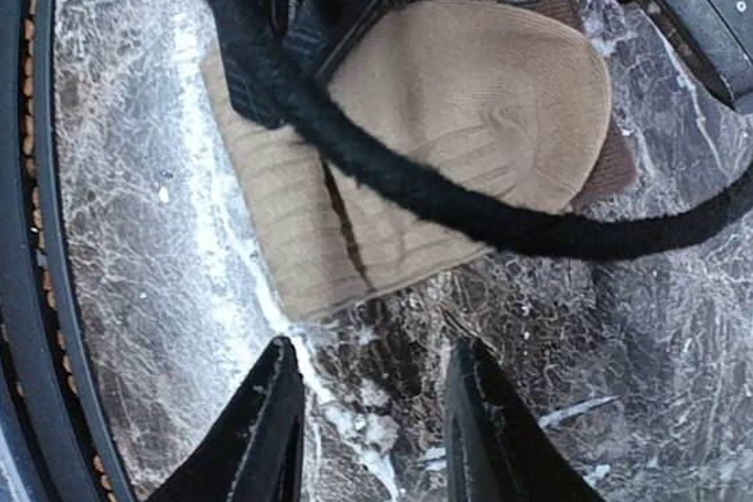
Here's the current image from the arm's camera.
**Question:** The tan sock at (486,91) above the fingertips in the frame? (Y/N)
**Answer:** Y.

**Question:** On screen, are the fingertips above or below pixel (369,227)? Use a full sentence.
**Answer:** The fingertips appear below pixel (369,227) in the photo.

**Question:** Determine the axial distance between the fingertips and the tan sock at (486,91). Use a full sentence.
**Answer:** Depth-wise, along the approach, the tan sock at (486,91) lies in front of the fingers by 77 mm.

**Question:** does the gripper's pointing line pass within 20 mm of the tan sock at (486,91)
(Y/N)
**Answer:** N.

